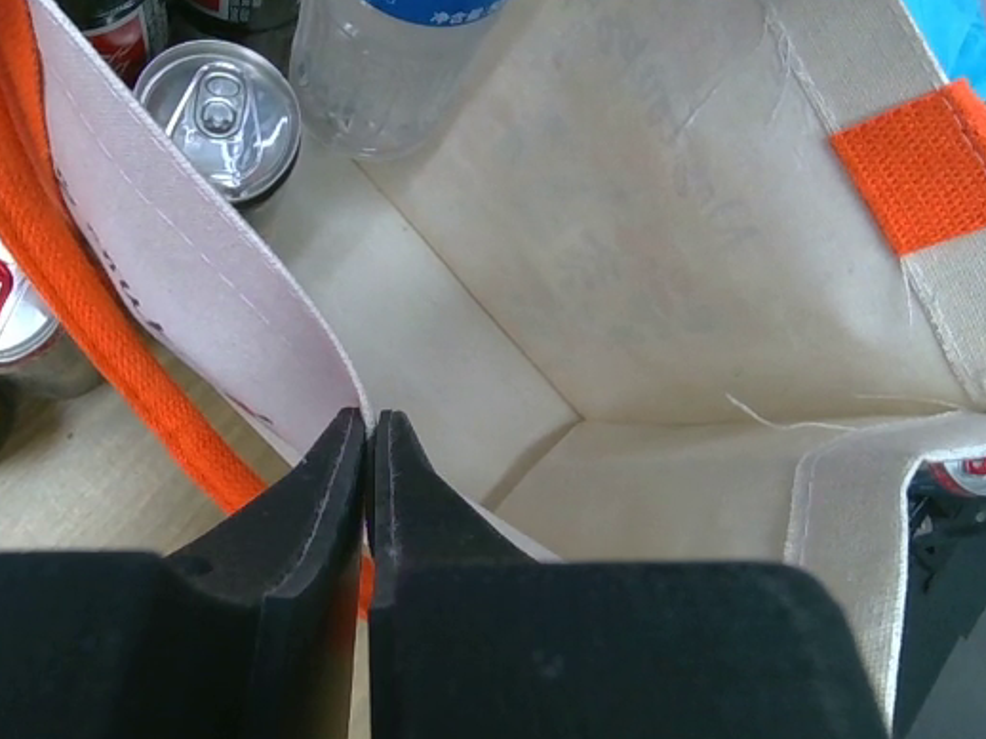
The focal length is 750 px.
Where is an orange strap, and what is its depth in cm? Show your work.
Pixel: (924, 160)
Opposite edges: (905, 103), (963, 234)
Size in the image = sqrt((963 - 905)^2 + (234 - 103)^2) = 143 px
Real size ≈ 3.8 cm
Distance from the camera = focal length * real size / size in the image = 750 * 3.8 / 143 = 19.9 cm
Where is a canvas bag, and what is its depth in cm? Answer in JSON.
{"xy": [670, 336], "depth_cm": 30.3}
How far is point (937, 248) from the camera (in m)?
0.198
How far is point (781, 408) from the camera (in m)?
0.266
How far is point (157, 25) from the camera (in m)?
0.233
